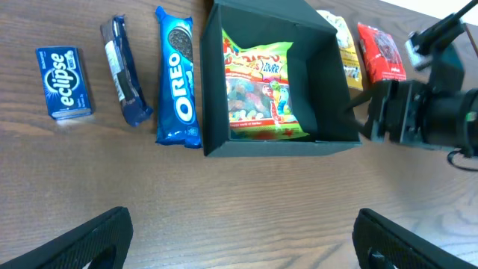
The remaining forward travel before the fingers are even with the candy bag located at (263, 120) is twenty-four centimetres.
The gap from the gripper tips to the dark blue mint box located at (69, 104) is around twenty-five centimetres.
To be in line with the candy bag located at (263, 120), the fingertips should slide three centimetres right.
